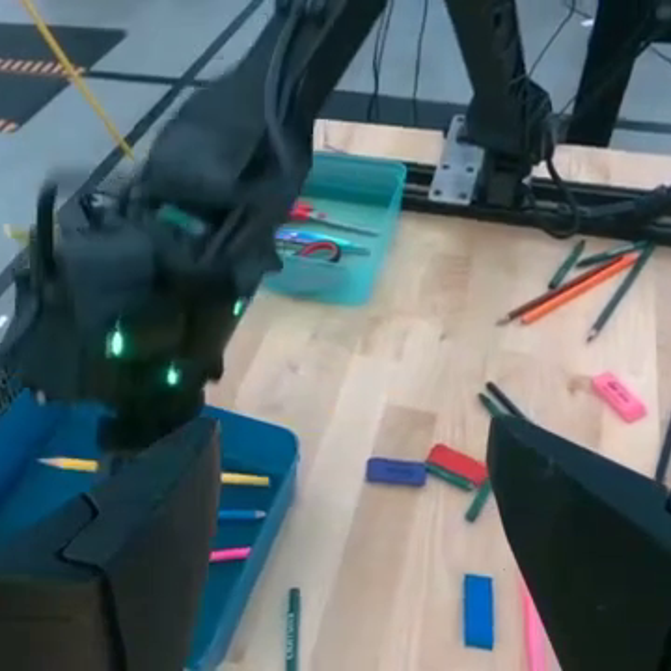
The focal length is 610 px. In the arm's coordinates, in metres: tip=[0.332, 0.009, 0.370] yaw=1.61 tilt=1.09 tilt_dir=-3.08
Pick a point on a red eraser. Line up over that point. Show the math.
Red eraser: pixel (455, 463)
Where the gripper would land: below the picture
Gap right in the picture ≈ 0.101 m
Gap up in the picture ≈ 0.213 m
Picture right, in the arm's axes = (cos(yaw), sin(yaw)) = (cos(1.61), sin(1.61)) = (-0.039, 0.999)
Picture up, in the arm's axes = (-sin(yaw), cos(yaw)) = (-0.999, -0.039)
Move = gap right · picture right + gap up · picture up = 0.101 · (-0.039, 0.999) + 0.213 · (-0.999, -0.039) = (-0.217, 0.093) m
New position = tip + move = (0.332, 0.009) + (-0.217, 0.093) = (0.115, 0.102) m
Distance to move = √((-0.217)² + 0.093²) = 0.236 m
Lined up before the move (within 0.02 m)? 0.236 ≥ 0.02, so no
